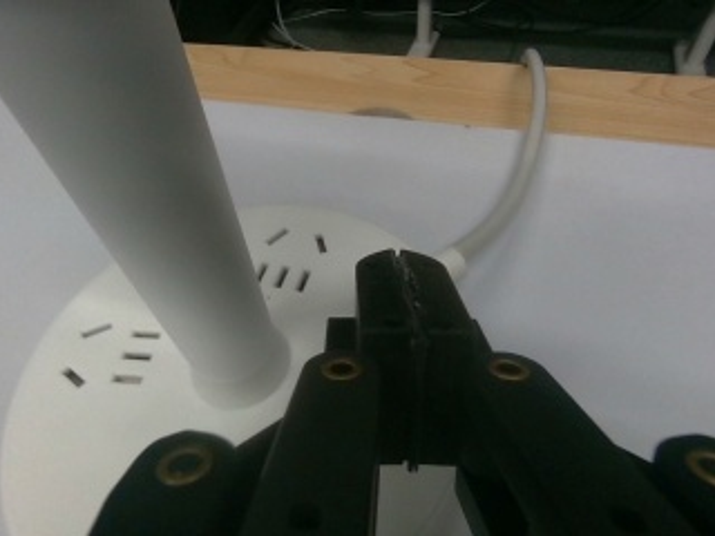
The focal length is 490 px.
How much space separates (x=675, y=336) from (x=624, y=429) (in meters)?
0.04

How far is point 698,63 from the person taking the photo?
1.43m

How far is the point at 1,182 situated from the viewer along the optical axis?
221mm

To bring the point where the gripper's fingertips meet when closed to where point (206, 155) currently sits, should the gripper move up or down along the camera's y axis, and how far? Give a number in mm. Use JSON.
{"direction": "up", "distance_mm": 23}

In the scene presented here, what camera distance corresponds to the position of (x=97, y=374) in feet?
0.39

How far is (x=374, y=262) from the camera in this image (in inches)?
4.09

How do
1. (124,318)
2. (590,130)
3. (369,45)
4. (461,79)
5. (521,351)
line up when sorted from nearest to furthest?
(124,318)
(521,351)
(590,130)
(461,79)
(369,45)

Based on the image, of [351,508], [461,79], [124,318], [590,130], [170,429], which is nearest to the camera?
[351,508]

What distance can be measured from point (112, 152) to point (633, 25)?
200.5 centimetres

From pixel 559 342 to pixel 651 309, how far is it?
35mm

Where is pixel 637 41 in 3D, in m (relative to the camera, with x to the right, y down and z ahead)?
(0.905, -0.733, 1.573)

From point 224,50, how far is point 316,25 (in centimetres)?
152.9

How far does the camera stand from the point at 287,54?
1.067ft

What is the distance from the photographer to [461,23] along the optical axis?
5.565ft

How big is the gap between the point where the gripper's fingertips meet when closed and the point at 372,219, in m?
0.09

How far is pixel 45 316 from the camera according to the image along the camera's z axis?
0.558 feet

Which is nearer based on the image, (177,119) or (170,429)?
(177,119)

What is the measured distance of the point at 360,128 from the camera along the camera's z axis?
233 mm

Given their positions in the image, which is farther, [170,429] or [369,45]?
[369,45]

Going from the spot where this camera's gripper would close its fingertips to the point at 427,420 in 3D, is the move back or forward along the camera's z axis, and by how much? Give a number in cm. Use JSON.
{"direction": "back", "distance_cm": 3.4}

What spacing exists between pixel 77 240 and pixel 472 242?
15.5 centimetres

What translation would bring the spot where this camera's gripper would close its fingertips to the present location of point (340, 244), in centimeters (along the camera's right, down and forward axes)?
(-1.2, -1.3, 3.1)

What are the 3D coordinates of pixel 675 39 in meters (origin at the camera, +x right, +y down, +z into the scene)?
(1.019, -0.734, 1.562)

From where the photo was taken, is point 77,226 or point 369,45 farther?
point 369,45

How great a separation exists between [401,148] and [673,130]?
5.85 inches

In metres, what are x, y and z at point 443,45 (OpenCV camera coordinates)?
(0.284, -0.734, 1.603)

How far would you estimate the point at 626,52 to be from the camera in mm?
1535
